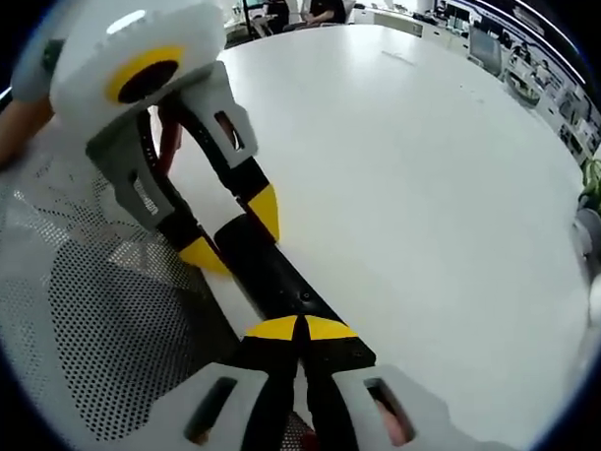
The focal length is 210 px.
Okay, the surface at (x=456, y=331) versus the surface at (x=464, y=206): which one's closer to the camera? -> surface at (x=456, y=331)
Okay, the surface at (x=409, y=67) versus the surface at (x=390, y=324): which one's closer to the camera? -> surface at (x=390, y=324)
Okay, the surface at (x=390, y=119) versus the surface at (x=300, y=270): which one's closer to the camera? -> surface at (x=300, y=270)
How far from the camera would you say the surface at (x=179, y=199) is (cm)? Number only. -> 11.6
